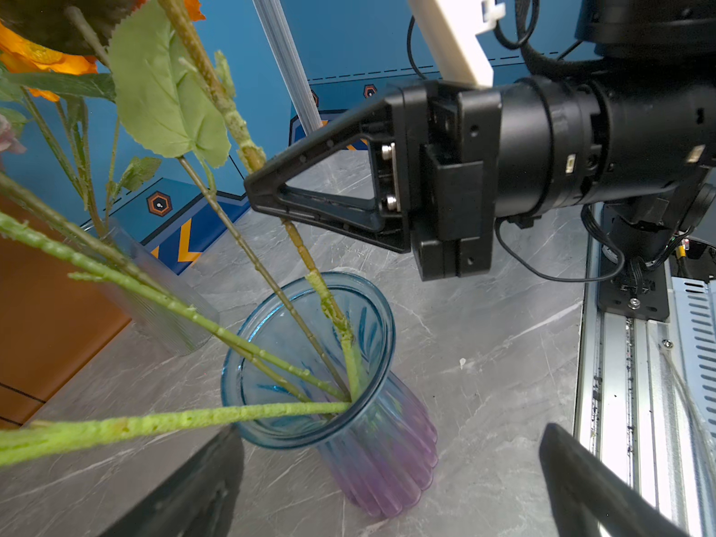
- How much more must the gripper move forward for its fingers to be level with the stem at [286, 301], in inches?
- About 4.1 in
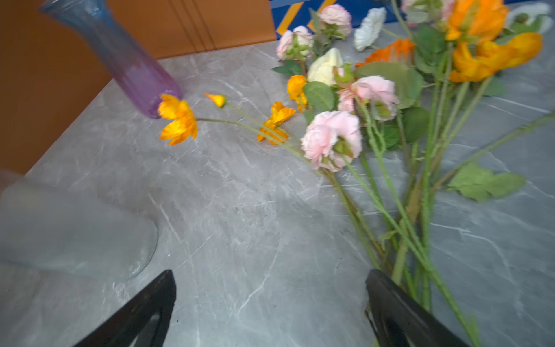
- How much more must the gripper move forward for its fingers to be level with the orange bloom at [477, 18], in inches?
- About 10.1 in
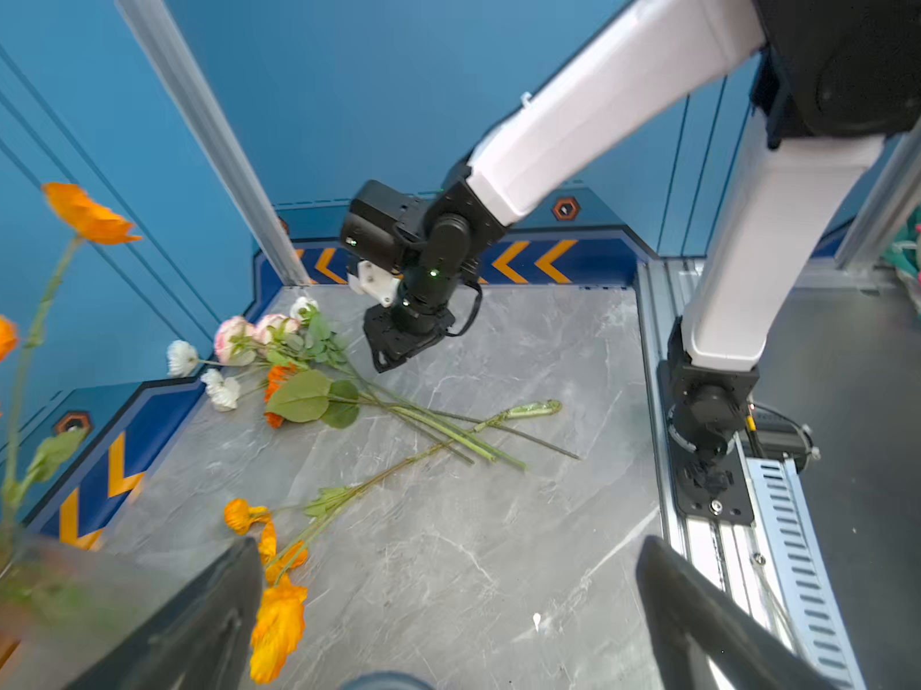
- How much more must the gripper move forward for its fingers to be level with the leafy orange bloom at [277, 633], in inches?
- About 4.5 in
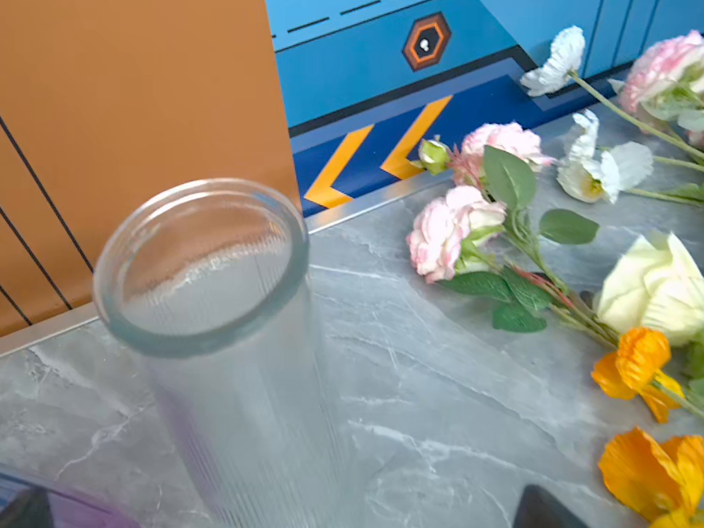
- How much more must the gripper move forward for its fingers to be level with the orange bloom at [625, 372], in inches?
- About 5.6 in
